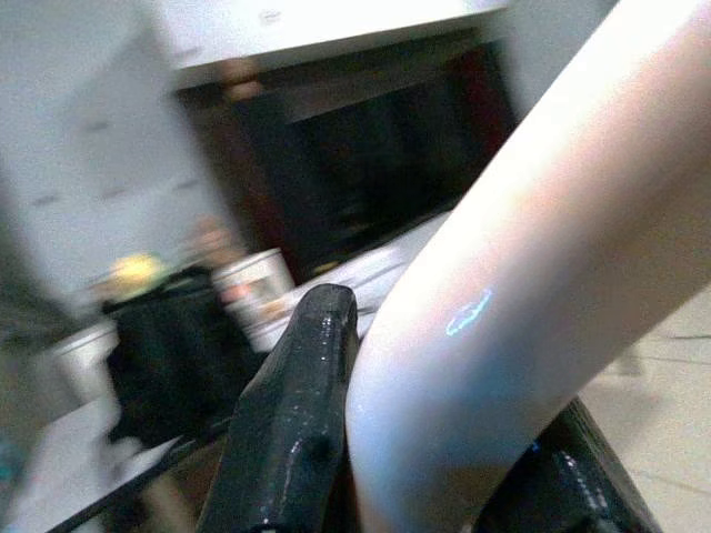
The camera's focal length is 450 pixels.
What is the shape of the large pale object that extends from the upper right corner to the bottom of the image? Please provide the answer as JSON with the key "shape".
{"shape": "elongated and rounded, roughly cylindrical"}
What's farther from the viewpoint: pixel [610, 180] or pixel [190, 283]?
Pixel [190, 283].
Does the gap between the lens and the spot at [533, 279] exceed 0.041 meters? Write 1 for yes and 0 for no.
1
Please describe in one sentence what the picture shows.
The picture shows a blurred, tilted indoor scene in which a large, pale, smooth, elongated object lies in front of dark gripper fingers, with light walls, a dark recessed area and assorted items on a surface in the background.
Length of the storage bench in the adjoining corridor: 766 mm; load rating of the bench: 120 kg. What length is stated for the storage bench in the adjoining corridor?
766 mm
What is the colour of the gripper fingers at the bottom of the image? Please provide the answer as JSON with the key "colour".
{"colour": "black"}
